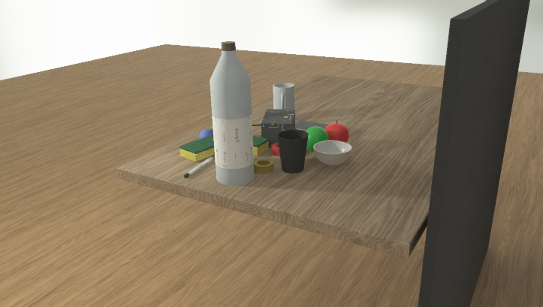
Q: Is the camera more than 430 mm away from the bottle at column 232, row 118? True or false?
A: True
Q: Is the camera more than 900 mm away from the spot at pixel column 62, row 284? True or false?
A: True
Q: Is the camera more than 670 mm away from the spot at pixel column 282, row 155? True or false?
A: True
